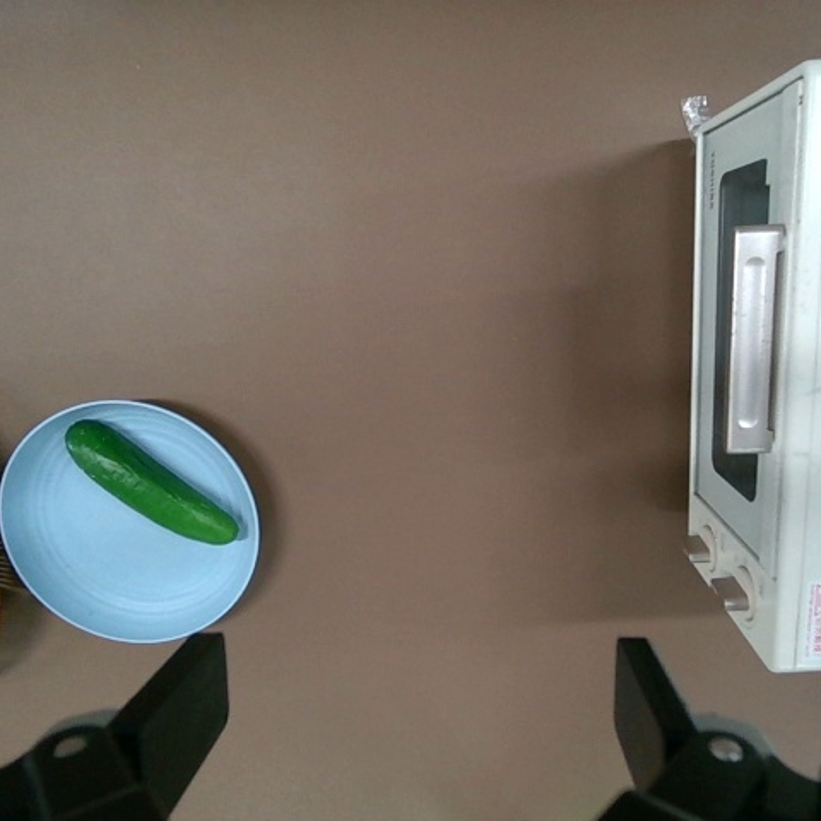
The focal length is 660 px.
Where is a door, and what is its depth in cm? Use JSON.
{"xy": [739, 498], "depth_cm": 46.4}
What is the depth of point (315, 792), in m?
0.67
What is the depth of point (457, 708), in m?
0.65
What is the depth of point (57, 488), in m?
0.58
